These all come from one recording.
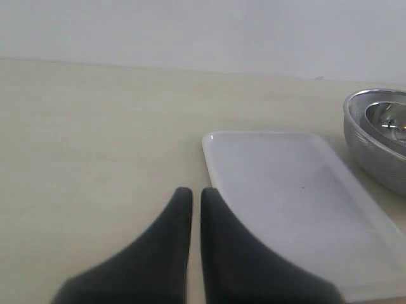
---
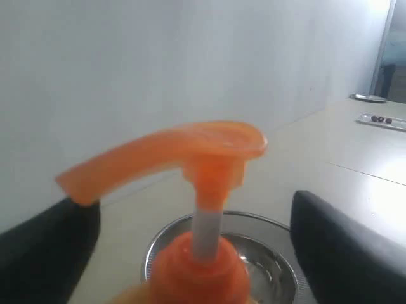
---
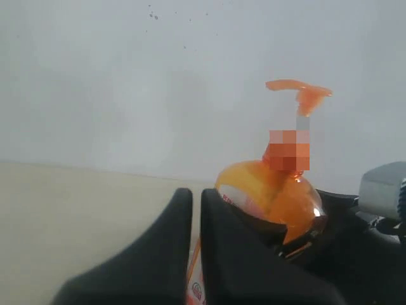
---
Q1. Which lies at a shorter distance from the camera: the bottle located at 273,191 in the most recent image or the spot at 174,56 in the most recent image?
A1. bottle located at 273,191 in the most recent image

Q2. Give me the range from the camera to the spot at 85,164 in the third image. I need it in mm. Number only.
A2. 608

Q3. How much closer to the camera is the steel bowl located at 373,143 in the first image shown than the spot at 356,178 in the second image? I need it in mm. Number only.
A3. 400

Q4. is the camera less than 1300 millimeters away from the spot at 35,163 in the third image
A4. yep

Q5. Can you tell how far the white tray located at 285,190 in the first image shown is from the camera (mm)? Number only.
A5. 368

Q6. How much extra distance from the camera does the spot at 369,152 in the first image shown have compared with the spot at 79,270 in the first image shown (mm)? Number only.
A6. 101

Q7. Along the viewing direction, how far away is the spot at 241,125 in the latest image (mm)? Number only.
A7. 650

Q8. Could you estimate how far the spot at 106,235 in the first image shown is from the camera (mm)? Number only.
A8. 291

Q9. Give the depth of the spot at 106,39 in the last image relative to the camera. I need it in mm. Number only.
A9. 536

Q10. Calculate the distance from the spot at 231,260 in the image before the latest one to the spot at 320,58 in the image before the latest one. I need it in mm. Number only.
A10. 1281

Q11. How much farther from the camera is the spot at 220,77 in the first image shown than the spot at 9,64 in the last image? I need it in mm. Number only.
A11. 117

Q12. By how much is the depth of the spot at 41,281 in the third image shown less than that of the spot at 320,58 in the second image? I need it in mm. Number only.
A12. 905

